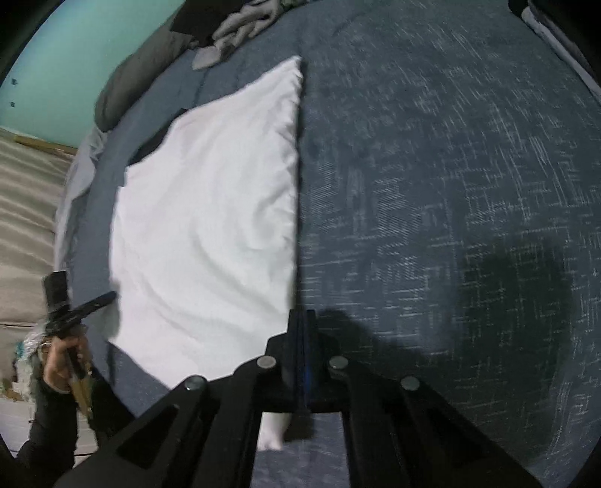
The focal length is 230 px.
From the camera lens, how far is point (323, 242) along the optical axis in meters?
0.152

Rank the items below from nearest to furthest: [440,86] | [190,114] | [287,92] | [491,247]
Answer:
[491,247] < [440,86] < [287,92] < [190,114]

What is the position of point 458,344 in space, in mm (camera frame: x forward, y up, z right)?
(97, -47, 87)

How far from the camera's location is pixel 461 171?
4.25 inches

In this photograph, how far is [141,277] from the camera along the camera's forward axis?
0.943ft

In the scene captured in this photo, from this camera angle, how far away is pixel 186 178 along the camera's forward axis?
0.840ft

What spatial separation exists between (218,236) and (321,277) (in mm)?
108

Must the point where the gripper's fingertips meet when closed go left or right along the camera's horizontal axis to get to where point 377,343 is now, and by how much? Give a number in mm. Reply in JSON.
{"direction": "right", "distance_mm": 45}

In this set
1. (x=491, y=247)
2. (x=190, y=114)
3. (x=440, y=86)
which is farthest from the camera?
(x=190, y=114)

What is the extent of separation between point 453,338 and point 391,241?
0.068 m

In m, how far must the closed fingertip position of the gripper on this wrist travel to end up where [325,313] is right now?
0.021

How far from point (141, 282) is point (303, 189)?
10.98 inches

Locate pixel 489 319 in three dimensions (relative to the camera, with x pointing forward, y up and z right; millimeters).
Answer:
(91, -33, 104)

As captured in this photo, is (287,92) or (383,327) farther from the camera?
(287,92)

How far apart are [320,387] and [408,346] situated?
70mm

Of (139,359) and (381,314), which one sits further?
(139,359)

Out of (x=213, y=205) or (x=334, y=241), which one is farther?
(x=213, y=205)

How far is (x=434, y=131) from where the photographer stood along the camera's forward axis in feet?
0.393

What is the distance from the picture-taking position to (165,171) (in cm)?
29.5

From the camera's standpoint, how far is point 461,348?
96 millimetres

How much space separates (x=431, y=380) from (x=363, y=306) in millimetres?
62

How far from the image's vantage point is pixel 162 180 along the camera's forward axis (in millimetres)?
293

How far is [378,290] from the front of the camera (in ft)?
0.420

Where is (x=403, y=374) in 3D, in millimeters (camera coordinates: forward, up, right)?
(111, -66, 60)

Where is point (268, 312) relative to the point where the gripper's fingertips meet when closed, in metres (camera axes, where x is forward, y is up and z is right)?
(0.028, -0.001, -0.022)

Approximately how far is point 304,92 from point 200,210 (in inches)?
6.52

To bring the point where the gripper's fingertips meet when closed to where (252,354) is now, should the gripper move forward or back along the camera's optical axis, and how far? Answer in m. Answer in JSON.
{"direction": "forward", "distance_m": 0.027}
